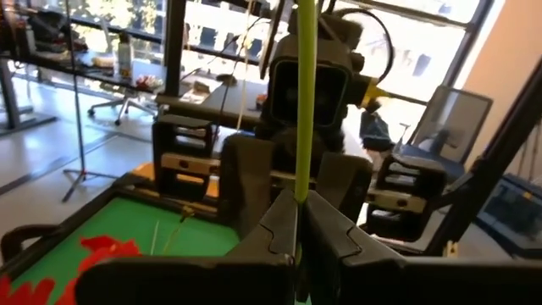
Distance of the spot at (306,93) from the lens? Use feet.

0.3 ft.

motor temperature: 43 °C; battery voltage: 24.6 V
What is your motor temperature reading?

My motor temperature reads 43 °C.

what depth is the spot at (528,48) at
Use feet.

8.5 ft.

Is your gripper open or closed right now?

My gripper looks closed, with its fingers together around a thin yellow-green stalk.

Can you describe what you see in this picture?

My gripper fingers hold an upright yellow-green stalk above a green surface with red shapes on it, with dark robotic equipment, an office chair and large bright windows beyond.

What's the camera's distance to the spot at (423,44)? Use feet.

10.4 ft.

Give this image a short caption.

Gripper holding a yellow-green stalk in a workspace

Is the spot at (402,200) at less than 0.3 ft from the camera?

No.

